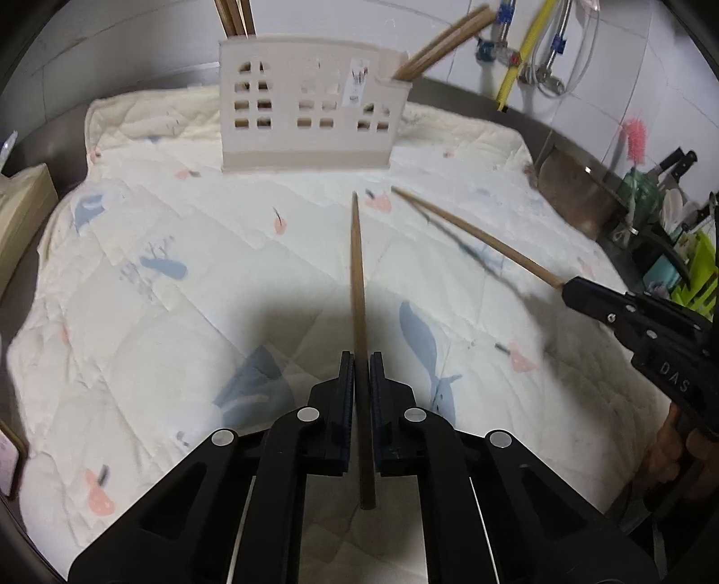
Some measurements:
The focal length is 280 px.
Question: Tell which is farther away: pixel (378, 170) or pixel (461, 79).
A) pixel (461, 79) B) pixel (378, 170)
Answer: A

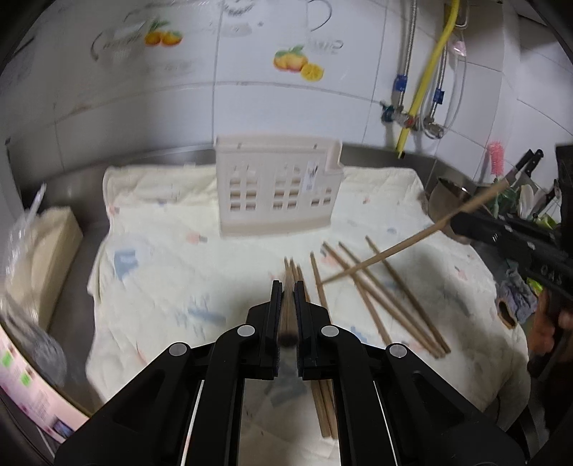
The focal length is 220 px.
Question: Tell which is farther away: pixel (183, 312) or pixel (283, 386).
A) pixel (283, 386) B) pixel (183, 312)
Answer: B

